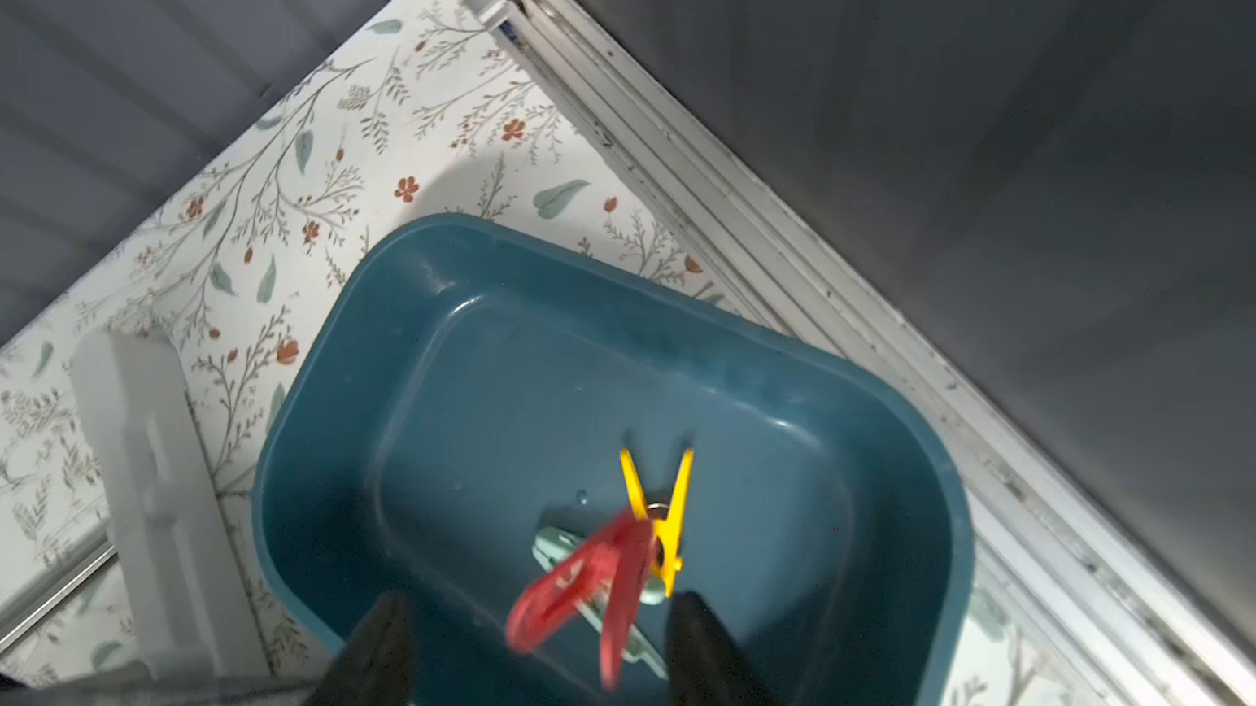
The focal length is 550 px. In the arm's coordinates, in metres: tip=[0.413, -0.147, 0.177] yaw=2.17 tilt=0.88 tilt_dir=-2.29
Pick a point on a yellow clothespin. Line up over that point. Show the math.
Yellow clothespin: at (665, 527)
Going straight down, the gripper lands at: (647, 583)
Error right in the picture ≈ 0.006 m
Error up in the picture ≈ 0.019 m
Picture right, in the arm's axes = (cos(yaw), sin(yaw)) = (cos(2.17), sin(2.17)) = (-0.564, 0.826)
Picture up, in the arm's axes = (-sin(yaw), cos(yaw)) = (-0.826, -0.564)
Move = error right * picture right + error up * picture up = 0.006 * (-0.564, 0.826) + 0.019 * (-0.826, -0.564) = (-0.019, -0.006) m
Goal = tip + move = (0.413, -0.147) + (-0.019, -0.006) = (0.394, -0.153) m
Distance to move = sqrt((-0.019)^2 + (-0.006)^2) = 0.01992 m
Lined up before moving (within 0.02 m)? 0.01992 < 0.02, so yes
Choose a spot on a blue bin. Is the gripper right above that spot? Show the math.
Blue bin: at (330, 343)
Going straight down, the gripper lands at: (647, 583)
Error right in the picture ≈ -0.132 m
Error up in the picture ≈ 0.091 m
Picture right, in the arm's axes = (cos(yaw), sin(yaw)) = (cos(2.17), sin(2.17)) = (-0.564, 0.826)
Picture up, in the arm's axes = (-sin(yaw), cos(yaw)) = (-0.826, -0.564)
Move = error right * picture right + error up * picture up = -0.132 * (-0.564, 0.826) + 0.091 * (-0.826, -0.564) = (-0.001, -0.160) m
Goal = tip + move = (0.413, -0.147) + (-0.001, -0.160) = (0.412, -0.307) m
Distance to move = sqrt((-0.001)^2 + (-0.160)^2) = 0.160 m
Lined up (within 0.02 m)? 0.160 >= 0.02, so no
